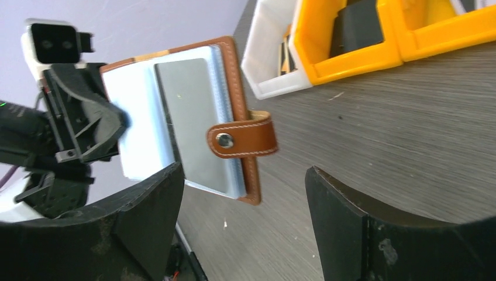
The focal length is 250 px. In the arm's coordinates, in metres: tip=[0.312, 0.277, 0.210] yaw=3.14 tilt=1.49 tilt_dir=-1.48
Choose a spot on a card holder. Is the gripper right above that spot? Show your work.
Card holder: pixel (241, 139)
Spot straight below the gripper: (250, 172)
Gap right in the image: about 0.013 m, after correcting for the viewing angle (in raw pixels, the point is left of the landing spot)
Gap up in the image: about 0.010 m
Image right, in the arm's axes = (cos(yaw), sin(yaw)) = (cos(3.14), sin(3.14)) = (-1.000, 0.002)
Image up, in the arm's axes = (-sin(yaw), cos(yaw)) = (-0.002, -1.000)
Move = gap right * image right + gap up * image up = 0.013 * (-1.000, 0.002) + 0.010 * (-0.002, -1.000) = (-0.013, -0.010) m
Target = tip + move = (0.312, 0.277) + (-0.013, -0.010) = (0.299, 0.267) m
Length of the move = sqrt((-0.013)^2 + (-0.010)^2) = 0.016 m
Lined up (within 0.02 m)? 0.016 < 0.02, so yes
